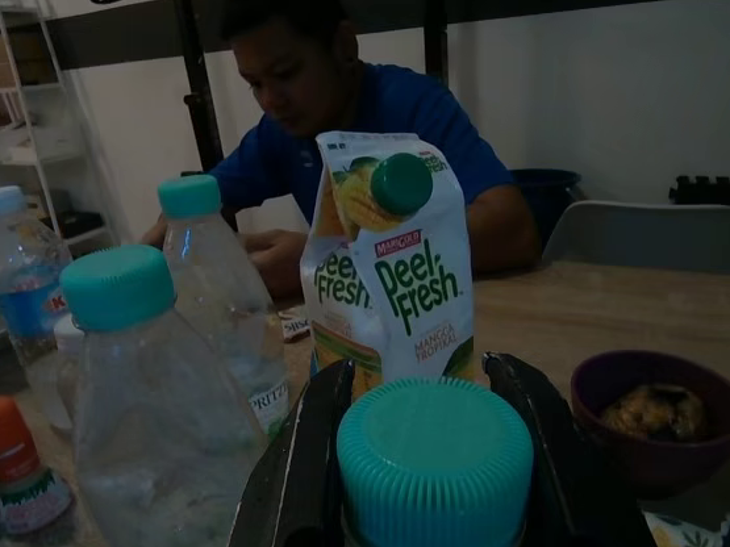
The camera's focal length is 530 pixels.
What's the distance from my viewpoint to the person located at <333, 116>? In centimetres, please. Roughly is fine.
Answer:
Depth: 80 cm.
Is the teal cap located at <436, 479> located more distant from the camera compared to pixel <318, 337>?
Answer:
No.
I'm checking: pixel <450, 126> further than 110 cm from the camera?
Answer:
No.
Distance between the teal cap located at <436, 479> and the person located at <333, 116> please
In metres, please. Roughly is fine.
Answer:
Roughly 0.78 m.
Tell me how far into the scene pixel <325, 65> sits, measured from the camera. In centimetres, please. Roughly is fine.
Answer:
75 cm from the camera.
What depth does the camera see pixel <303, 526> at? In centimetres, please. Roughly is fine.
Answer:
Estimated at 6 cm.
